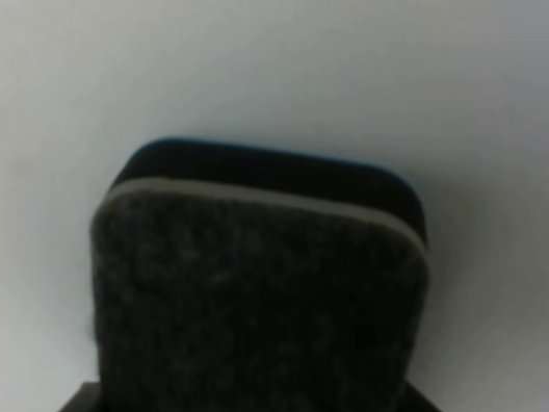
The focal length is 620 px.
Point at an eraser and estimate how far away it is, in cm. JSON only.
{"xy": [257, 343], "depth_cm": 9.4}
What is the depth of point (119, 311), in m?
0.10
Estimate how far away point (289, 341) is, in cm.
9.3
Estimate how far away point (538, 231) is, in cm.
9.9
